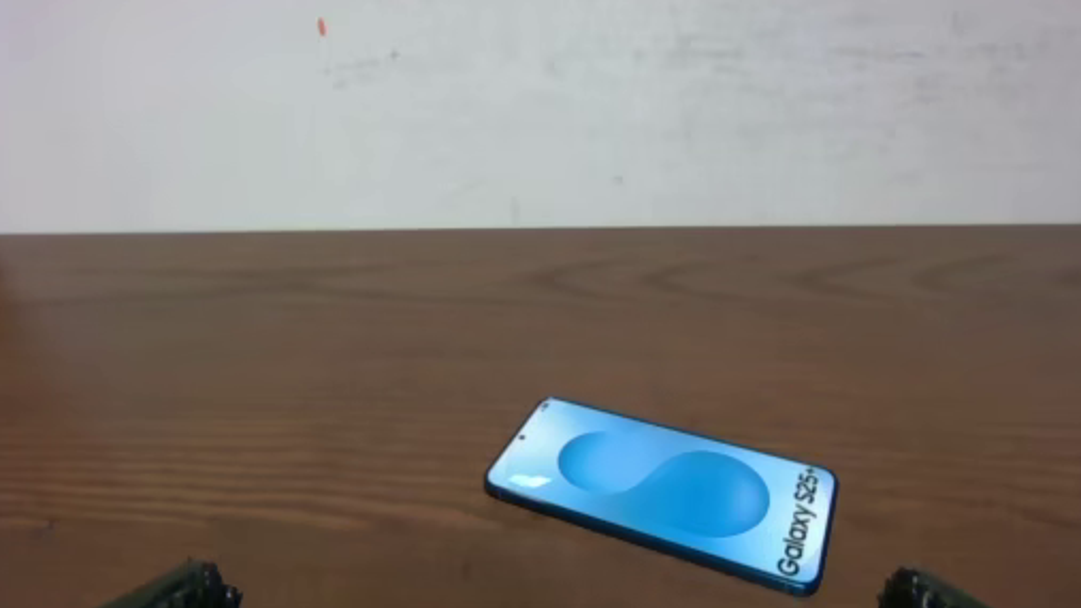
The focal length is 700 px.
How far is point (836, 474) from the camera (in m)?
0.339
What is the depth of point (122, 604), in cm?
7.7
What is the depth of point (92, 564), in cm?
30.2
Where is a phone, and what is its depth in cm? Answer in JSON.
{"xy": [728, 506], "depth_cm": 31.6}
